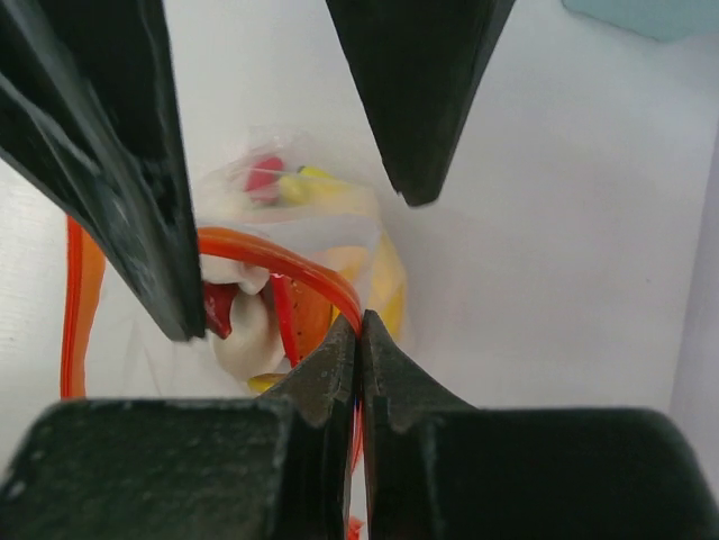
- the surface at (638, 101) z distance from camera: 0.491 metres
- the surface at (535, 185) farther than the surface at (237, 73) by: 0.093 metres
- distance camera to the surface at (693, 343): 0.507 metres
